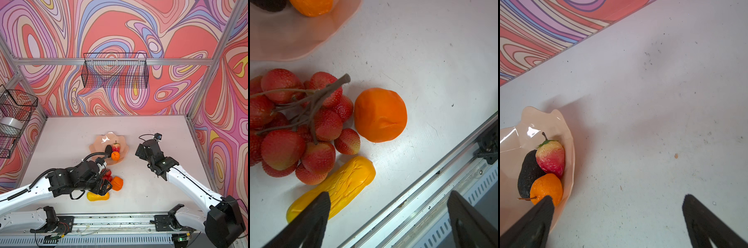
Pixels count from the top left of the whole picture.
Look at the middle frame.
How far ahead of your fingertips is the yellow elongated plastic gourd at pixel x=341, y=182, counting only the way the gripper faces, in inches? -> About 2.7 in.
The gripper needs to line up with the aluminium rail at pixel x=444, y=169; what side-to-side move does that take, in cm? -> Right 12.5 cm.
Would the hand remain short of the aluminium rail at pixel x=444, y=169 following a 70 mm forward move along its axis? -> Yes.
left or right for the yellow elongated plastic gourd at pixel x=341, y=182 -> Left.
